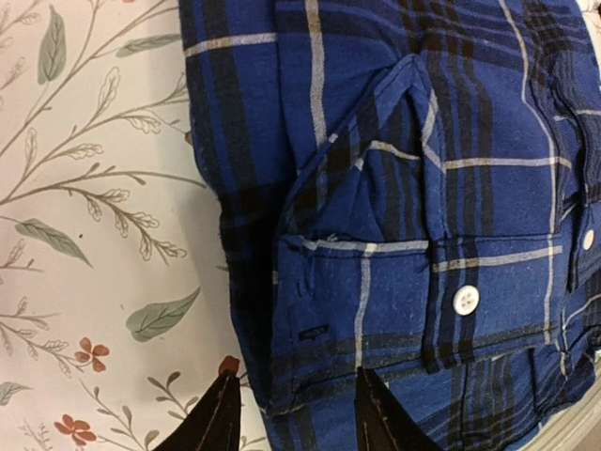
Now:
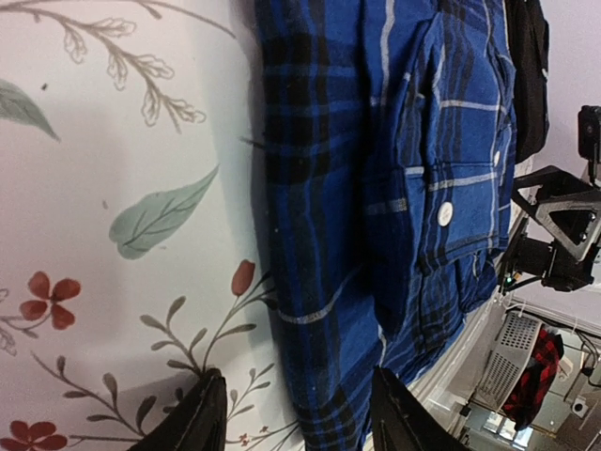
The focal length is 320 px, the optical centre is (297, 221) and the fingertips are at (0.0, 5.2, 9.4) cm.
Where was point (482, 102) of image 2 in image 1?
[522, 157]
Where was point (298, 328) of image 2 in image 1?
[264, 416]
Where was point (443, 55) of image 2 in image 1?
[435, 105]
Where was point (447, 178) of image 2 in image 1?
[466, 257]
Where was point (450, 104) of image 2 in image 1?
[466, 164]
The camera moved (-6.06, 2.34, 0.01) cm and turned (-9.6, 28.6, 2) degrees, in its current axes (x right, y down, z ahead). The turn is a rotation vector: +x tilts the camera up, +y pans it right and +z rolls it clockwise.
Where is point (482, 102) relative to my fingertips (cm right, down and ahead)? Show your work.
Match in image 1: (522, 157)
Lens distortion: large, but it has little effect on this depth
With the camera's turn undone = (522, 157) rotated by (9.6, -28.6, -2) degrees = (335, 111)
Disparity in x = 335 - 482 = -147 px
Pixels from centre = 335 - 297 = 38 px
Depth = (focal length * move right - pixels from centre * move ahead) / disparity = (320 * (-6.06) - 38 * 0.01) / (-147) = (-1939.2 - 0.38) / (-147) = -1939.58 / (-147) = 13.2 cm
Right of the camera ~ 9.1 cm
Down from the camera ~ -5.8 cm
From the fingertips = (right, down, depth) - fingertips = (9.1, -5.8, 13.2) - (0.0, 5.2, 9.4) = (9.1, -11.0, 3.8) cm
Between the fingers? no
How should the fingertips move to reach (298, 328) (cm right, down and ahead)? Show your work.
Match in image 1: (264, 416)
Lens distortion: large, but it has little effect on this depth
With the camera's turn undone = (264, 416) rotated by (9.6, -28.6, -2) degrees = (97, 380)
Disparity in x = 97 - 298 = -201 px
Pixels from centre = 97 - 297 = -200 px
Depth = (focal length * move right - pixels from centre * move ahead) / disparity = (320 * (-6.06) - (-200) * 0.01) / (-201) = (-1939.2 - (-2)) / (-201) = -1937.2 / (-201) = 9.6 cm
Right of the camera = (x - centre x) * depth / focal length = (298 - 297) * 9.6 / 320 = 0.0 cm
Down from the camera = (y - centre y) * depth / focal length = (328 - 221) * 9.6 / 320 = 3.2 cm
From the fingertips = (right, down, depth) - fingertips = (0.0, 3.2, 9.6) - (0.0, 5.2, 9.4) = (0.0, -2.0, 0.2) cm
Between the fingers? maybe
